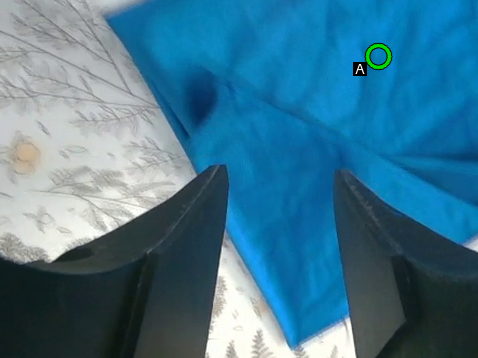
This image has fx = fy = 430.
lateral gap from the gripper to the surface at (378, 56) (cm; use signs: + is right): 6
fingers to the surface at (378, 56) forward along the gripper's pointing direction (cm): 12
